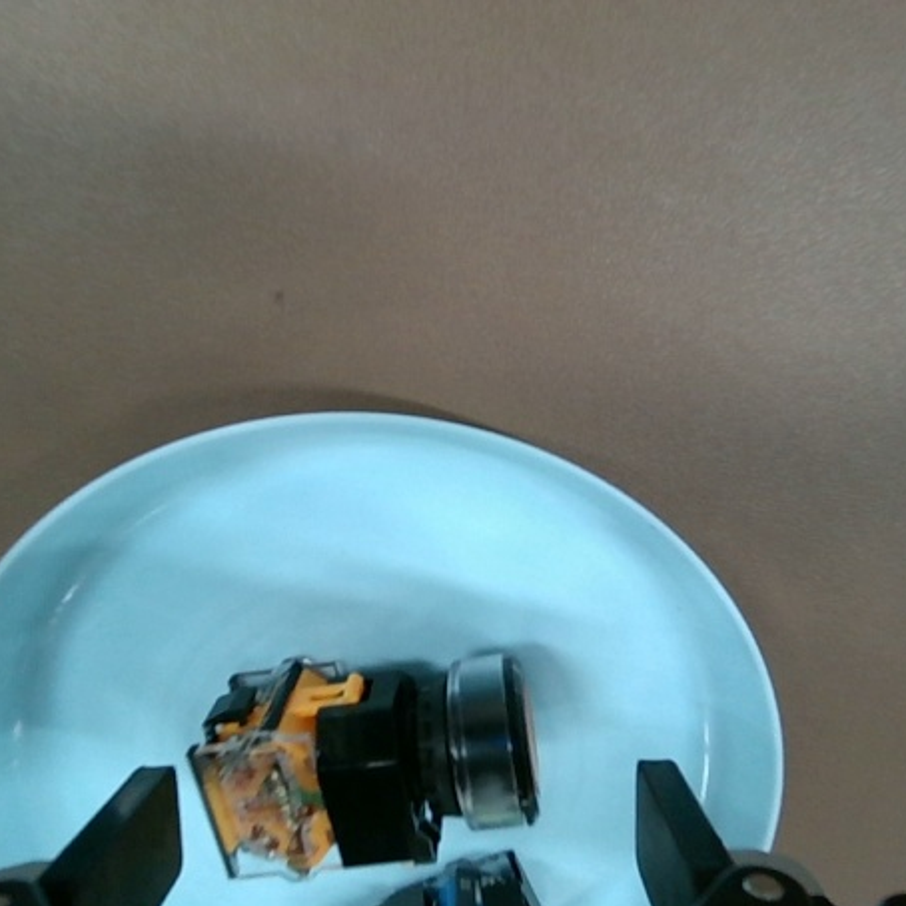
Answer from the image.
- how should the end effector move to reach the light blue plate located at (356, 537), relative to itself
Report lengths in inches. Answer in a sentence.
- In the end effector's own frame, reaching the light blue plate takes a move of 0.5 inches left, 2.0 inches up and 0.3 inches forward.
